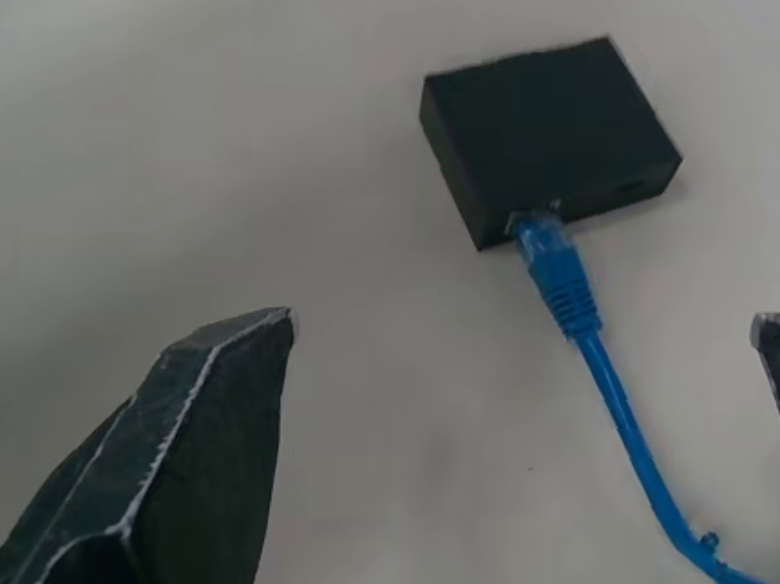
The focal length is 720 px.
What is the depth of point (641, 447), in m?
0.154
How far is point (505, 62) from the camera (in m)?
0.191
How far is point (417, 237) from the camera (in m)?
0.178
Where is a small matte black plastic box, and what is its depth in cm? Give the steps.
Pixel: (551, 129)
Opposite edges: (440, 166), (648, 104)
Span in pixels = √((648 − 440)² + (166 − 104)²) = 217 px
True span ≈ 5.8 cm
Distance = focal length × true span / span in pixels = 720 × 5.8 / 217 = 19.2 cm
